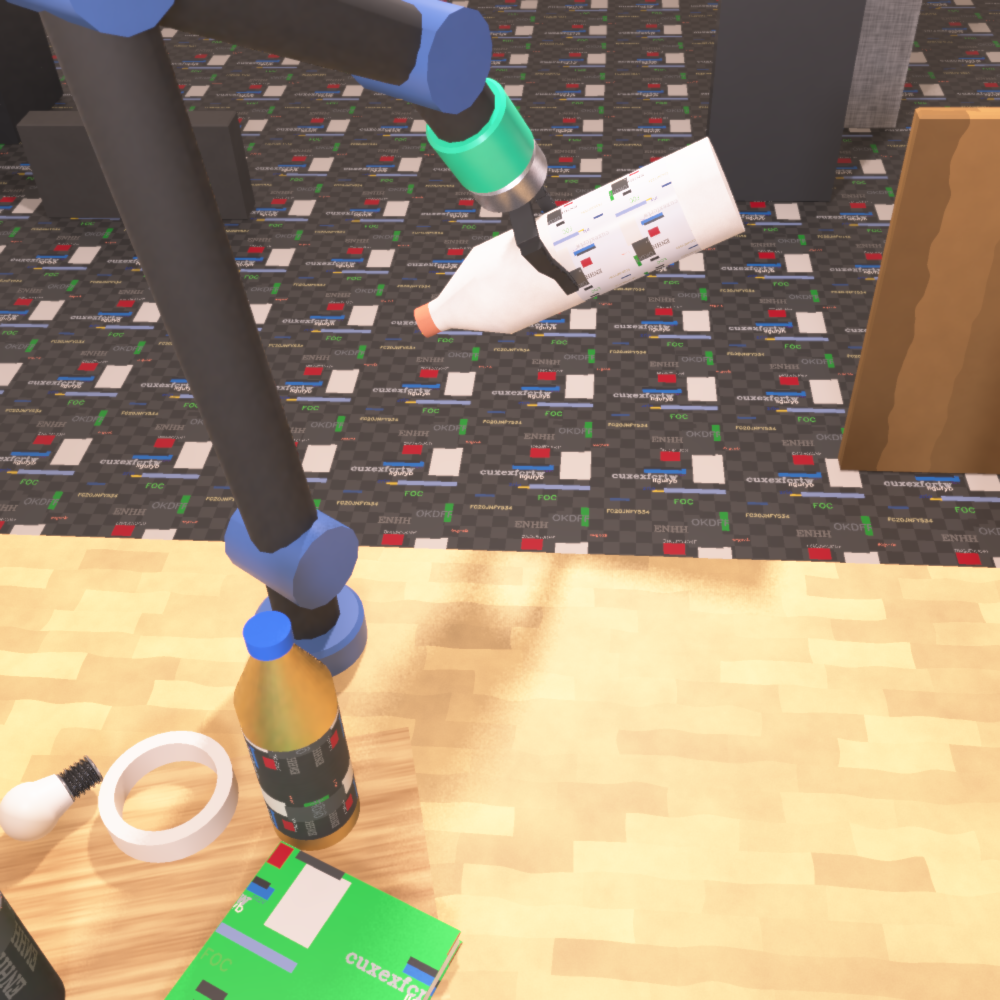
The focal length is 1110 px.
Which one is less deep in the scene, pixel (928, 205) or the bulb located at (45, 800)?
the bulb located at (45, 800)
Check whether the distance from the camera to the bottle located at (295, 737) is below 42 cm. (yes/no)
no
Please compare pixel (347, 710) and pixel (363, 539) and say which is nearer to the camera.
pixel (347, 710)
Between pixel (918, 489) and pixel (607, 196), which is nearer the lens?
pixel (607, 196)
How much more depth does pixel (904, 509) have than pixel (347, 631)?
about 108.0 cm
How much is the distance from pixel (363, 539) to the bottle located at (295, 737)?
about 128.2 cm
